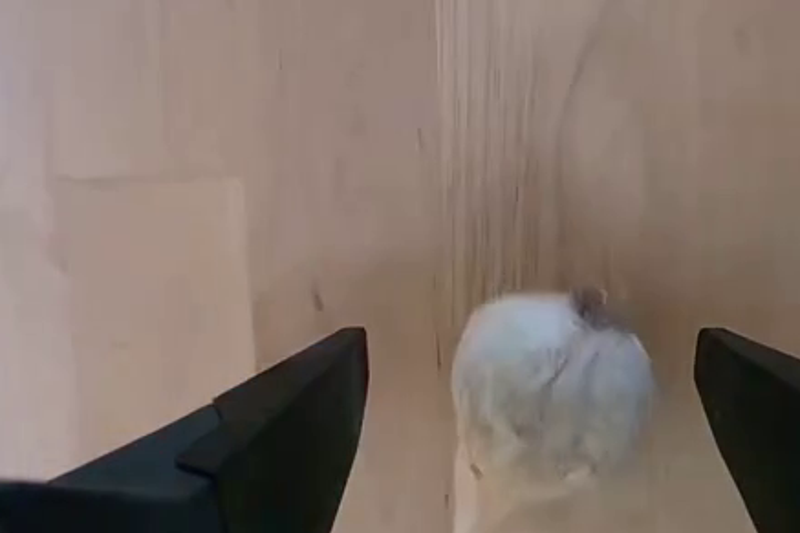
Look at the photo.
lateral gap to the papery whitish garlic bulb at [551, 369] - 1 mm right
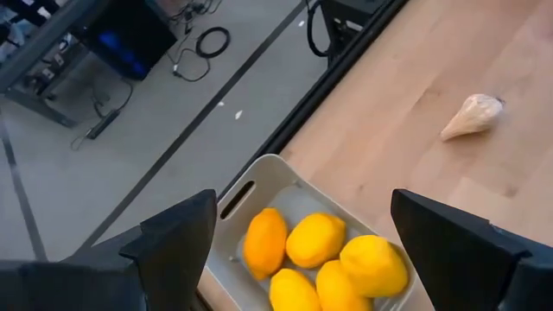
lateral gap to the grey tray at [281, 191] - 8 mm left
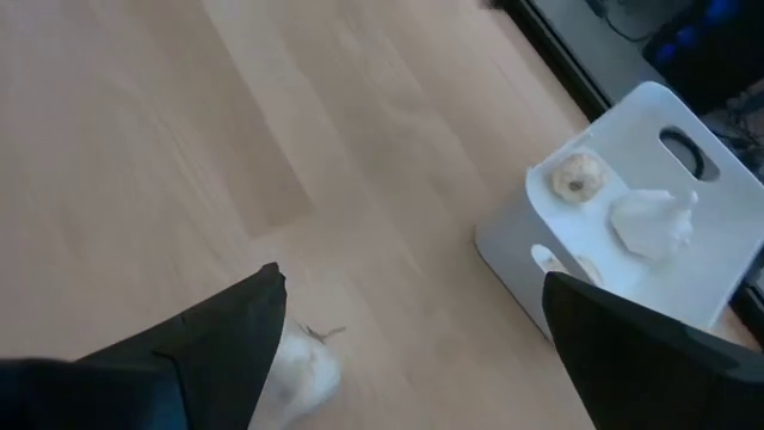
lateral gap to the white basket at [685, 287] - 207 mm right
